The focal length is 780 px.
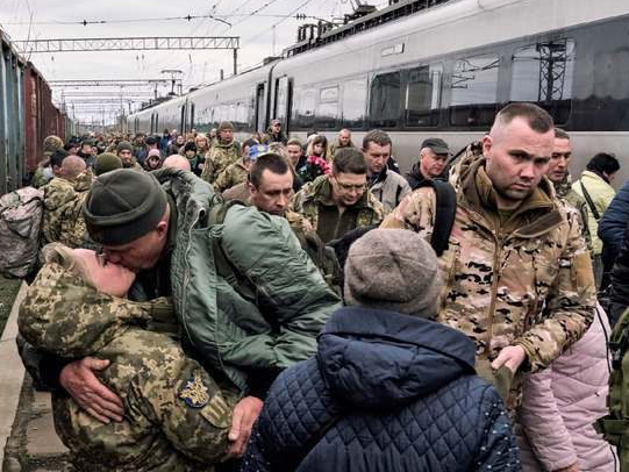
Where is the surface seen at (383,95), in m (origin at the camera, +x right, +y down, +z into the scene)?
(1.10, -2.24, 12.38)

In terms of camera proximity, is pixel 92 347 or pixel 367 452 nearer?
pixel 367 452

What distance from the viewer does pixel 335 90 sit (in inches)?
577

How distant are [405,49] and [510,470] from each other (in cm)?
1035

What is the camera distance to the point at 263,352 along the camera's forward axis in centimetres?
231

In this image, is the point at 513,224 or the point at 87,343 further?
the point at 513,224

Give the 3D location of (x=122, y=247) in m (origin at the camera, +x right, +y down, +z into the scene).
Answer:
(-0.56, 0.03, 2.28)

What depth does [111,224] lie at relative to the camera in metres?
2.22

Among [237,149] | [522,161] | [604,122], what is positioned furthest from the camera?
[237,149]

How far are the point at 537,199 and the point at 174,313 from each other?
1.32 meters

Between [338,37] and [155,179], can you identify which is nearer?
[155,179]

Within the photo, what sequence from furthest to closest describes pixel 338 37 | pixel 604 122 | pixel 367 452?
pixel 338 37
pixel 604 122
pixel 367 452

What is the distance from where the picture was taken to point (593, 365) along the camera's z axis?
10.3 ft

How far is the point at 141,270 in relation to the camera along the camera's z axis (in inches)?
94.4

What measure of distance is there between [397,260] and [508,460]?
1.72ft

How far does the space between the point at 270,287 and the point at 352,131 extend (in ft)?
37.7

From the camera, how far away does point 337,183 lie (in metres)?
5.01

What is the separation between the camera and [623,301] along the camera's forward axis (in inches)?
148

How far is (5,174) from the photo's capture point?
418 inches

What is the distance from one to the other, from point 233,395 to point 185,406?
20cm

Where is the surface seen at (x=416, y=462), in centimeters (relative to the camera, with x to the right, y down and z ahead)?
(23, 51, 173)

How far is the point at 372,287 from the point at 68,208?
4156 mm

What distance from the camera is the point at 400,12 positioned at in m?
12.5
